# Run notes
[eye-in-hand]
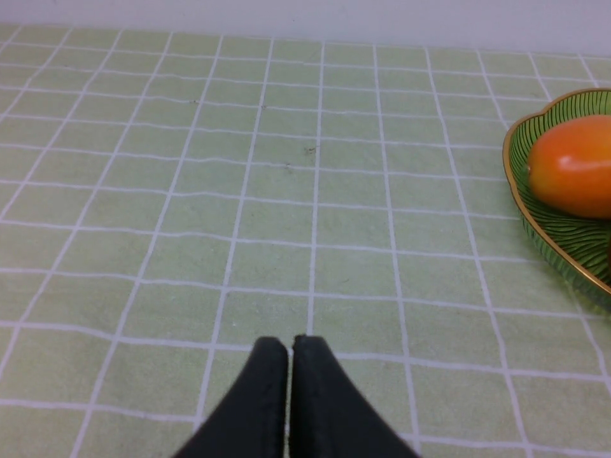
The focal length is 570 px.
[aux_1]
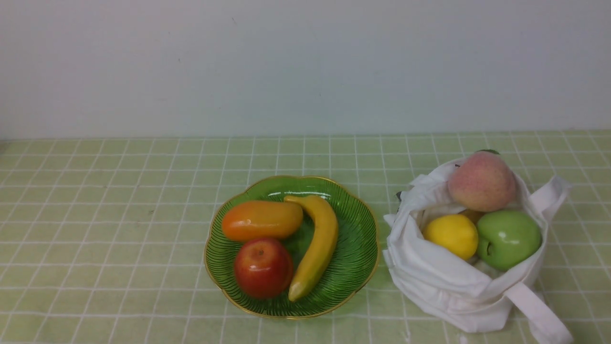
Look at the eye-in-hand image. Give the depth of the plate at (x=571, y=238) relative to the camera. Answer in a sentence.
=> Relative to the camera, the plate at (x=571, y=238) sits at a depth of 14.0 inches.
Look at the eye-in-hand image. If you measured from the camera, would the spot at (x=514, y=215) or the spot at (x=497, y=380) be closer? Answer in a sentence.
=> Comparing the spot at (x=514, y=215) and the spot at (x=497, y=380), the smaller distance from the camera belongs to the spot at (x=497, y=380).
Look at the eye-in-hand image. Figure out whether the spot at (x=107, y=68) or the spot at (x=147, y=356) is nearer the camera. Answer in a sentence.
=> Between the spot at (x=147, y=356) and the spot at (x=107, y=68), the lens is nearest to the spot at (x=147, y=356).
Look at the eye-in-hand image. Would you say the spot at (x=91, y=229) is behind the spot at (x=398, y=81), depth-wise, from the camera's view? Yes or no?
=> No.
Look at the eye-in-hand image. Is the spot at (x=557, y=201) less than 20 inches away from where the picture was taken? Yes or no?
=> Yes.
